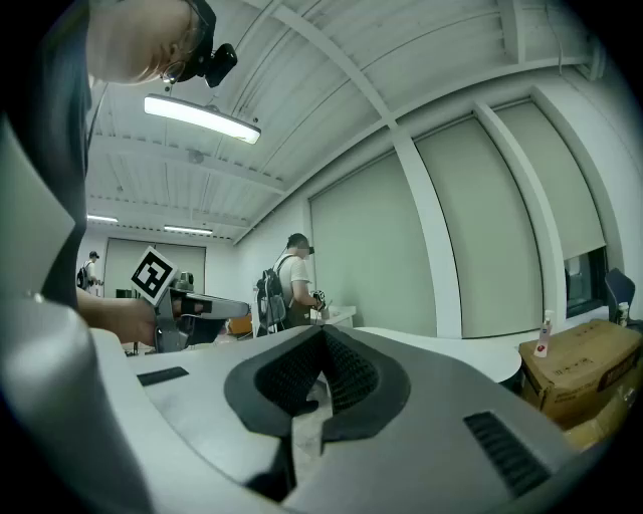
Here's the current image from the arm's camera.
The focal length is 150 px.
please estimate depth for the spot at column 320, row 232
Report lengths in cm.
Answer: 252.2 cm.
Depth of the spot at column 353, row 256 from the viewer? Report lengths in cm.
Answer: 202.7 cm.
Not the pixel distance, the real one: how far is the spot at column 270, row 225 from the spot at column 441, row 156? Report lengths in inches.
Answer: 135.7 in.
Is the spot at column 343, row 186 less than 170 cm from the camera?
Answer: No.
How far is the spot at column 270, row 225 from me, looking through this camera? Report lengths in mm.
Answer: 3527 mm.
